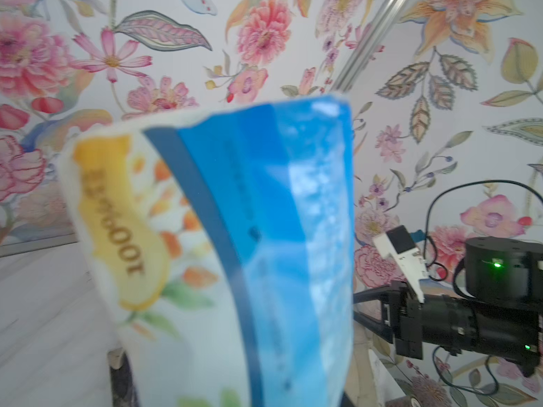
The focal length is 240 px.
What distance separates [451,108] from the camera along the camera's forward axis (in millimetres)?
572

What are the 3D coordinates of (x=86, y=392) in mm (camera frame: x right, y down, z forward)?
(-291, 277, 345)

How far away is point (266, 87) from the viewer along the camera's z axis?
1.910 ft

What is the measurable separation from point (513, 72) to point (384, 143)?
25.2 cm

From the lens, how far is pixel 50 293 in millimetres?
398

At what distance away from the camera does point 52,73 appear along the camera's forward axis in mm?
313

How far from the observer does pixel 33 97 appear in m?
0.317

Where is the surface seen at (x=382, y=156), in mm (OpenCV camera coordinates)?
(302, -123, 684)

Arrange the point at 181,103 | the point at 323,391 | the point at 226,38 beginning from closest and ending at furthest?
1. the point at 323,391
2. the point at 226,38
3. the point at 181,103

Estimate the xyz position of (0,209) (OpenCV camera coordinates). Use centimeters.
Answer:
(-49.4, 1.0, 38.2)

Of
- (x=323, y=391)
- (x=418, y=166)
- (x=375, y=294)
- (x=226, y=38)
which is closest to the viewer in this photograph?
(x=323, y=391)

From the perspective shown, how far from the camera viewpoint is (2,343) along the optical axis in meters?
0.329

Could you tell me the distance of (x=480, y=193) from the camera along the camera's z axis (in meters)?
0.564

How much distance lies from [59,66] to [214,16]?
256mm

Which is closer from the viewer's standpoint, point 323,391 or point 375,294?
point 323,391

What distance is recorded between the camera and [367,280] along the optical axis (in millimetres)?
749

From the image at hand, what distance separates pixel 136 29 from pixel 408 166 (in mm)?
656

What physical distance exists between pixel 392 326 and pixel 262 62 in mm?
519

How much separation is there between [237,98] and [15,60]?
14.95 inches

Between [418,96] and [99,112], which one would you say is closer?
[99,112]

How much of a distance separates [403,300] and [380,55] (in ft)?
1.967

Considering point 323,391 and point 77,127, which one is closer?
point 323,391

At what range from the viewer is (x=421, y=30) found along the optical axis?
1.929 ft
